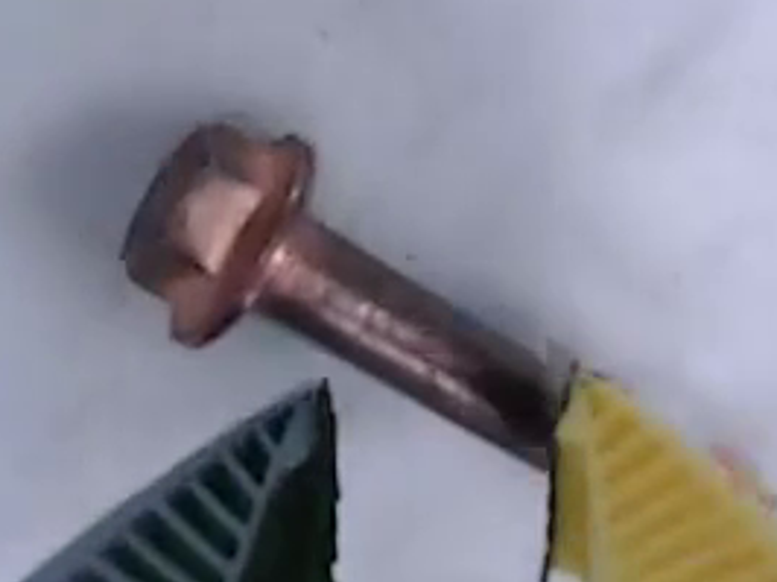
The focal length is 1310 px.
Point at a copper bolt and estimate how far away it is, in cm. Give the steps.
Position in the image: (319, 285)
Opposite edges: (142, 205), (500, 332)
Size in the image = sqrt((500 - 142)**2 + (332 - 205)**2) = 380 px
Actual size ~ 4.2 cm
Depth = focal length * actual size / size in the image = 1310 * 4.2 / 380 = 14.5 cm
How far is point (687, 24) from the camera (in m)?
0.14
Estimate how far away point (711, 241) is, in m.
0.15
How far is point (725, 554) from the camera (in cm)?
10.3
